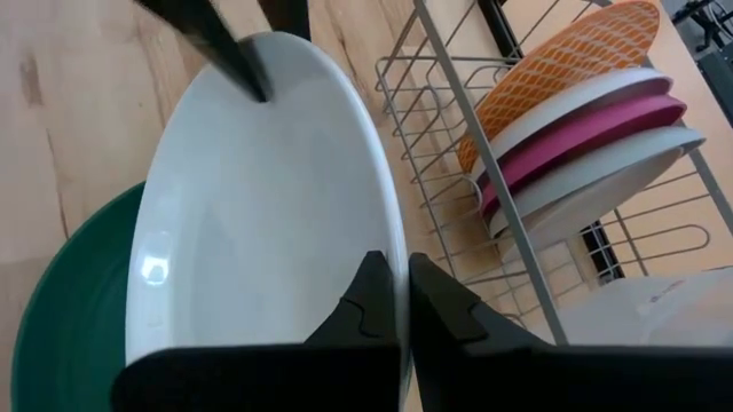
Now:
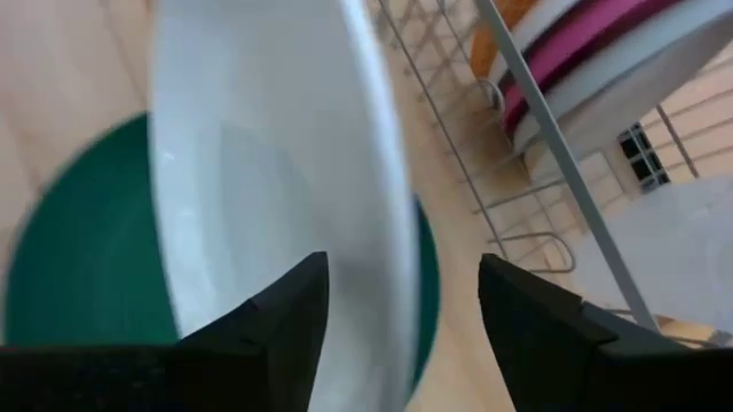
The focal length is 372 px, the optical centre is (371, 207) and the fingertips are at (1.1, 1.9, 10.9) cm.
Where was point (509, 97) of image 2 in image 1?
[485, 193]
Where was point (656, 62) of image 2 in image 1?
[615, 178]
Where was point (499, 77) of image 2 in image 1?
[478, 175]
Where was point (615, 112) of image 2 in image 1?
[576, 214]
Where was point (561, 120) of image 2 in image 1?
[528, 218]
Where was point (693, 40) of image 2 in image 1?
[645, 164]
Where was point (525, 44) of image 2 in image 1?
[501, 153]
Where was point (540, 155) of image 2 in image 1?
[510, 245]
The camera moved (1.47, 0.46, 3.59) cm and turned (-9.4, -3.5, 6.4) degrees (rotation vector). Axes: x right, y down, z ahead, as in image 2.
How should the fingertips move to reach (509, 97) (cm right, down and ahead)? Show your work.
Same point in image 1: (485, 193)
Lens distortion: small
Without the rotation = (485, 193) rotated by (9.4, 3.5, -6.4) degrees = (507, 115)
Parallax in y = 115 - 97 = 18 px
Pixels from centre = 115 - 207 = -92 px
Depth = (focal length * move down - pixels from centre * move ahead) / parallax = (372 * 0.46 - (-92) * 3.59) / 18 = (171.12 - (-330.28)) / 18 = 501.4 / 18 = 27.9 cm
Right of the camera = (x - centre x) * depth / focal length = (509 - 371) * 27.9 / 372 = 10.3 cm
Down from the camera = (y - centre y) * depth / focal length = (97 - 207) * 27.9 / 372 = -8.2 cm
From the fingertips = (right, down, depth) - fingertips = (10.3, -8.2, 27.9) - (1.1, 1.9, 10.9) = (9.2, -10.1, 17.0) cm
Between the fingers? no
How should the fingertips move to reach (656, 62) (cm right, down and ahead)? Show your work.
Same point in image 1: (615, 178)
Lens distortion: small, but the shift is too small to rely on once the turn is undone
Depth ~ 22.4 cm
Right of the camera ~ 17.4 cm
Down from the camera ~ -8.9 cm
From the fingertips = (right, down, depth) - fingertips = (17.4, -8.9, 22.4) - (1.1, 1.9, 10.9) = (16.3, -10.8, 11.5) cm
Between the fingers? no
